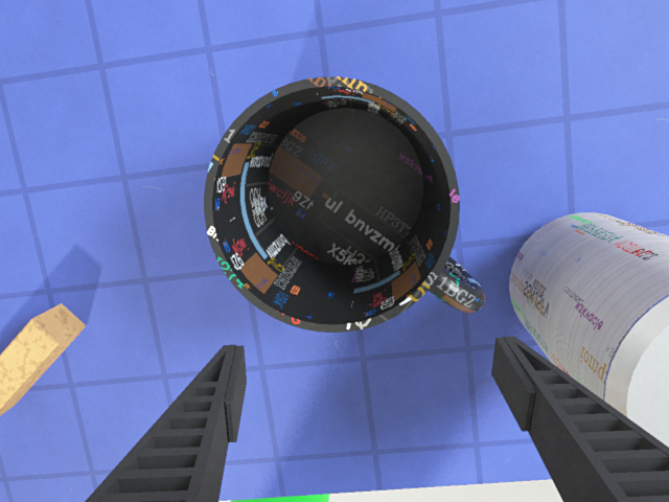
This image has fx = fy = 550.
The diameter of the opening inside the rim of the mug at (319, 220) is 7.8 centimetres.
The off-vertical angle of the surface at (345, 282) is 3°.
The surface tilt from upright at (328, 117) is 89°.
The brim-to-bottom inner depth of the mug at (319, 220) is 7.8 centimetres.
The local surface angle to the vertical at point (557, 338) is 0°.
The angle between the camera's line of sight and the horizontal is 77°.
